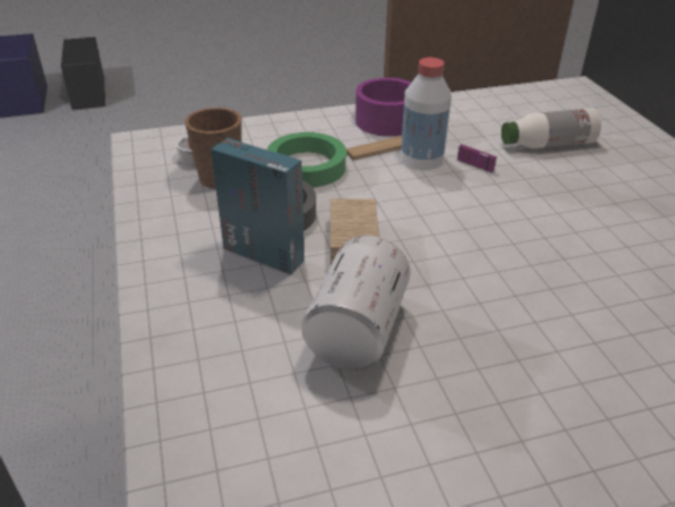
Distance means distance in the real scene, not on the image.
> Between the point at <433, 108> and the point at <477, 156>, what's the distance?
0.095 m
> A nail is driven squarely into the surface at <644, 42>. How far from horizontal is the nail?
0°
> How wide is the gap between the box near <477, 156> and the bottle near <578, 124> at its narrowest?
0.049 m
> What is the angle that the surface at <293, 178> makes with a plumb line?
0°
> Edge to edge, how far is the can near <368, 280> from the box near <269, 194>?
0.051 m
